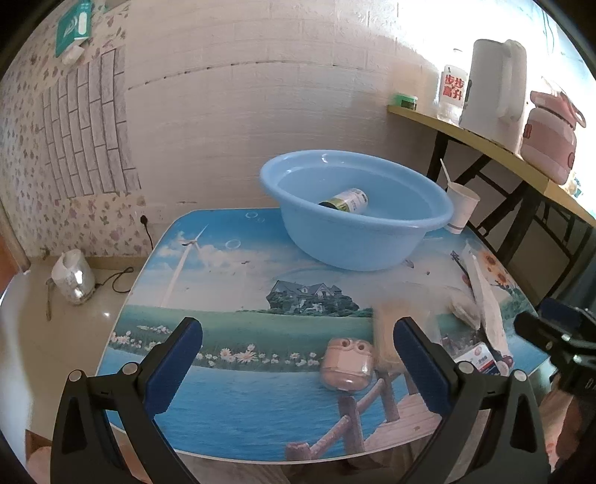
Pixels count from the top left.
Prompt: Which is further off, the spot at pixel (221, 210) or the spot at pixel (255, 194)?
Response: spot at pixel (255, 194)

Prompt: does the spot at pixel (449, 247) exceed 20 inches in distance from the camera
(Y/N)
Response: N

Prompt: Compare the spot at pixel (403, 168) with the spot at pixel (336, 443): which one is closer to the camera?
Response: spot at pixel (336, 443)

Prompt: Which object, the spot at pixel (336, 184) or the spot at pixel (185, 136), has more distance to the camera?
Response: spot at pixel (185, 136)

